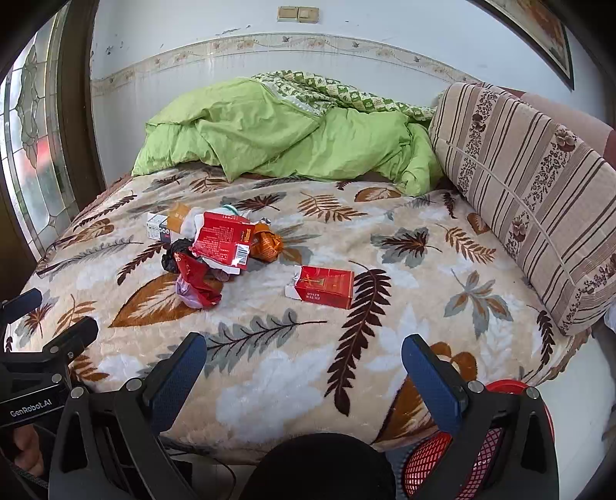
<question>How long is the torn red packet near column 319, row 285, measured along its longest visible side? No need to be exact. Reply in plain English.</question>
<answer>That's around 0.08 m.</answer>
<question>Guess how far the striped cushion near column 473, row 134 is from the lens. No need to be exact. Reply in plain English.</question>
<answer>Roughly 0.46 m from the viewpoint.</answer>
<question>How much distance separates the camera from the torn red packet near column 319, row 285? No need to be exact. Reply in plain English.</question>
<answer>Looks like 0.31 m.</answer>
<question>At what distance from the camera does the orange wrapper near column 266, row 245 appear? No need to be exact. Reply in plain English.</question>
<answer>Approximately 0.36 m.</answer>
